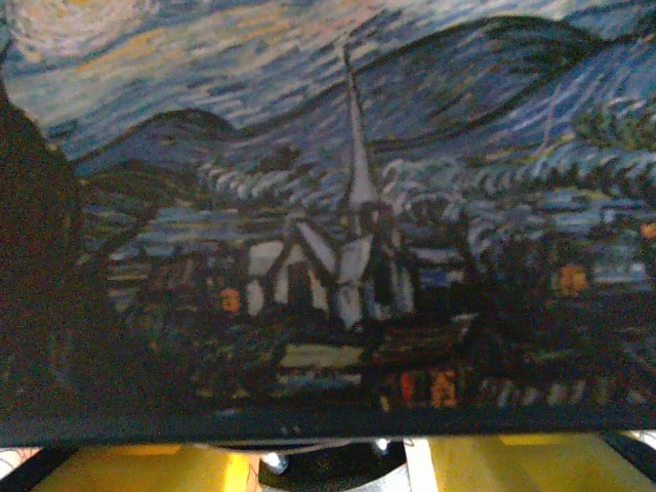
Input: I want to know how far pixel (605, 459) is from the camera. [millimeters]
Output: approximately 56 millimeters
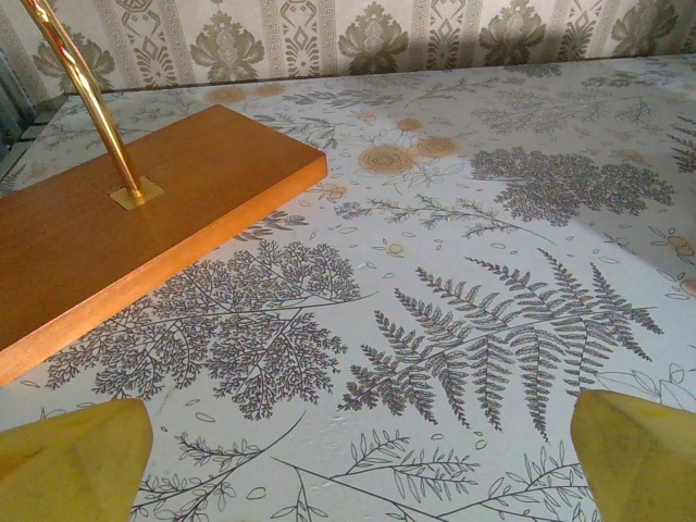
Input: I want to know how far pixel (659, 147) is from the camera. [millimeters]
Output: approximately 317 millimeters
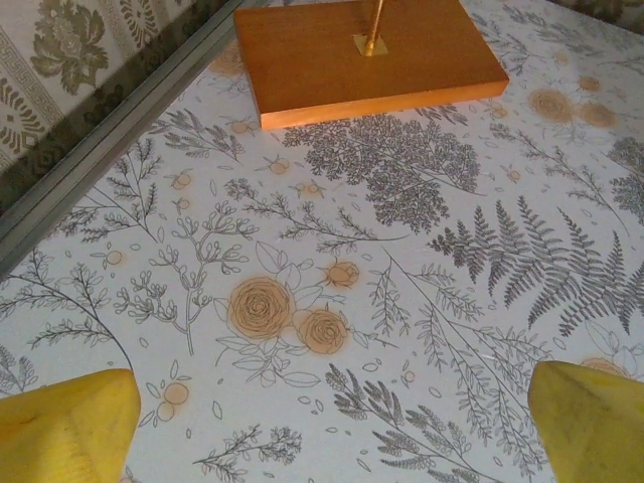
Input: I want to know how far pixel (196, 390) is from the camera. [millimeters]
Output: approximately 216 millimeters
